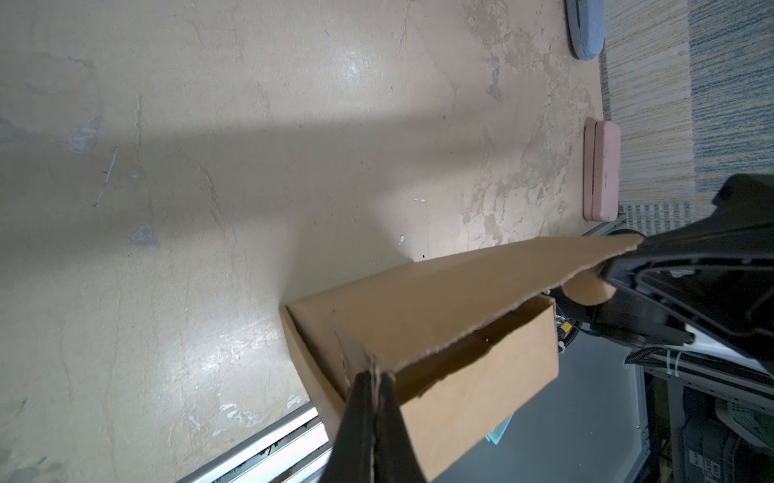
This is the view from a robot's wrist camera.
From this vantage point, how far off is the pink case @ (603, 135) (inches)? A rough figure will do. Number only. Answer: 18
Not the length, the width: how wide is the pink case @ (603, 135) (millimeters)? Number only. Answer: 65
